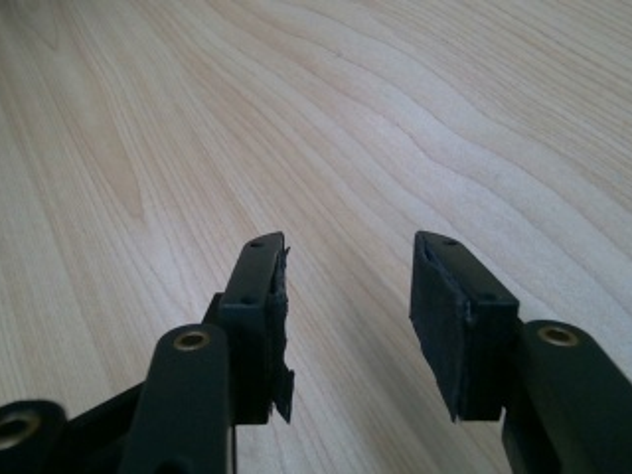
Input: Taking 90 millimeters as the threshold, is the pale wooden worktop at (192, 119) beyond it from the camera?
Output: Yes.
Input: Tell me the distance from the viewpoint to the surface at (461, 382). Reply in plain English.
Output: Depth: 73 millimeters.
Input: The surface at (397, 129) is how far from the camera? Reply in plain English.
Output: 170 millimeters from the camera.
